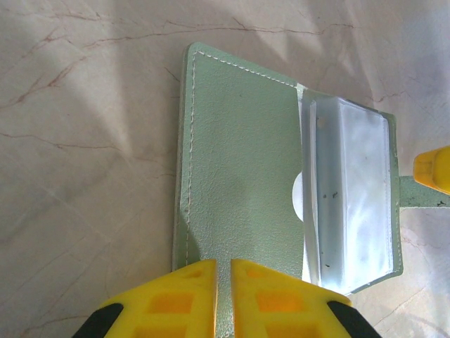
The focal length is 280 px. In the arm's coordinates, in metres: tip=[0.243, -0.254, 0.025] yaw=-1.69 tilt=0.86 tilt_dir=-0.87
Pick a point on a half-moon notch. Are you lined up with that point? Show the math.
Half-moon notch: at (298, 198)
Going straight down, the gripper lands at: (211, 271)
Error right in the picture ≈ 0.046 m
Error up in the picture ≈ 0.026 m
Picture right, in the arm's axes = (cos(yaw), sin(yaw)) = (cos(-1.69), sin(-1.69)) = (-0.119, -0.993)
Picture up, in the arm's axes = (-sin(yaw), cos(yaw)) = (0.993, -0.119)
Move = error right × picture right + error up × picture up = 0.046 × (-0.119, -0.993) + 0.026 × (0.993, -0.119) = (0.020, -0.049) m
Goal = tip + move = (0.243, -0.254) + (0.020, -0.049) = (0.263, -0.303) m
Length of the move = √(0.020² + (-0.049)²) = 0.053 m
Lined up (within 0.02 m)? 0.053 ≥ 0.02, so no
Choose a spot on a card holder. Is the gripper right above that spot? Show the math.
Card holder: at (239, 176)
Going straight down, the gripper lands at: (211, 271)
Error right in the picture ≈ 0.012 m
Error up in the picture ≈ 0.035 m
Picture right, in the arm's axes = (cos(yaw), sin(yaw)) = (cos(-1.69), sin(-1.69)) = (-0.119, -0.993)
Picture up, in the arm's axes = (-sin(yaw), cos(yaw)) = (0.993, -0.119)
Move = error right × picture right + error up × picture up = 0.012 × (-0.119, -0.993) + 0.035 × (0.993, -0.119) = (0.033, -0.016) m
Goal = tip + move = (0.243, -0.254) + (0.033, -0.016) = (0.276, -0.270) m
Length of the move = √(0.033² + (-0.016)²) = 0.037 m
Lined up (within 0.02 m)? 0.037 ≥ 0.02, so no
